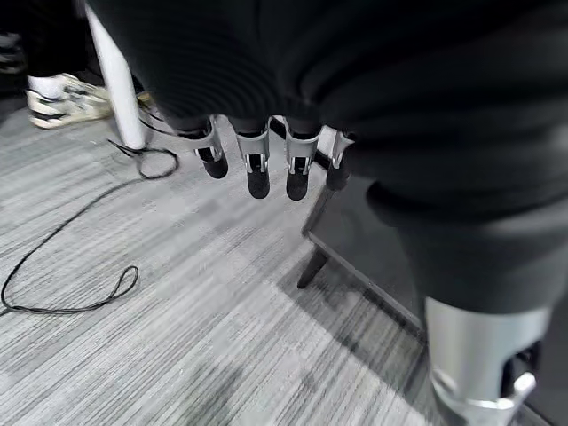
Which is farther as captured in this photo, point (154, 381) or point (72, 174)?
point (72, 174)

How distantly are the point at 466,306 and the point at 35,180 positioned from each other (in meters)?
0.894

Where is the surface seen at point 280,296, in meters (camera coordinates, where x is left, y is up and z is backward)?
(0.023, -0.163, -0.659)

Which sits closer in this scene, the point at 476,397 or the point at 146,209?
the point at 476,397

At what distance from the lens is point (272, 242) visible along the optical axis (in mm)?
744

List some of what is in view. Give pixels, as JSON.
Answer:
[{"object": "floor", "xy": [160, 356]}]

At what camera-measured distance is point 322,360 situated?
0.599 m

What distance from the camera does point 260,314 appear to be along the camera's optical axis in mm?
621

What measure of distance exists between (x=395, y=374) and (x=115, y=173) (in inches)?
33.92

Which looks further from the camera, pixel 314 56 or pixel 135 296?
pixel 135 296

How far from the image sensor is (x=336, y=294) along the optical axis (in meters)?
0.706

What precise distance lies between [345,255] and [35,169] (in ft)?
2.579

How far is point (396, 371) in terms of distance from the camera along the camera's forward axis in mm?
630

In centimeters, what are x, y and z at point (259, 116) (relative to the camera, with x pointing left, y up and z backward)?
(0.8, 3.0, -7.3)

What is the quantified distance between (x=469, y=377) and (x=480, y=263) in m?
0.066

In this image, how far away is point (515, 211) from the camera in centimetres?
6.2

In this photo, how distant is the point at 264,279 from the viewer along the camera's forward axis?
67.4 cm

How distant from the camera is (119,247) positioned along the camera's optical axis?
62.2cm
